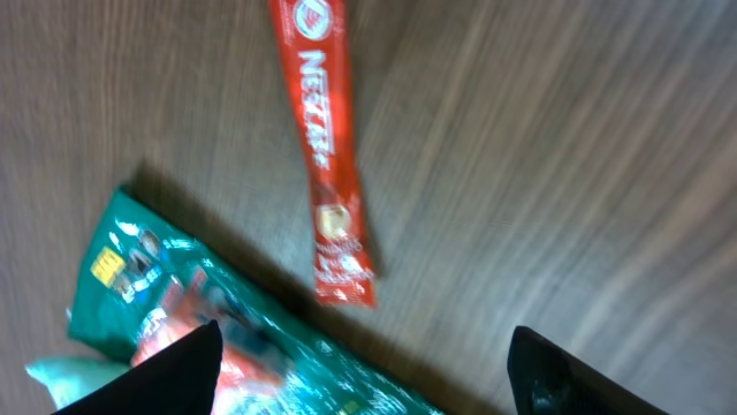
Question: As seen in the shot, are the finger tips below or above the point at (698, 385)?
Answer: Above.

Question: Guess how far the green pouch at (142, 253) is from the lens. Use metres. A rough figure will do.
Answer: 0.19 metres.

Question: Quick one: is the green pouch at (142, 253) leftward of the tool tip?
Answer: Yes.

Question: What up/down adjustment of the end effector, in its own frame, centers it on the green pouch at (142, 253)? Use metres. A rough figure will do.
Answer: 0.03 metres down.

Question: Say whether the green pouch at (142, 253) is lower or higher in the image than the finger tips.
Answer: Higher.

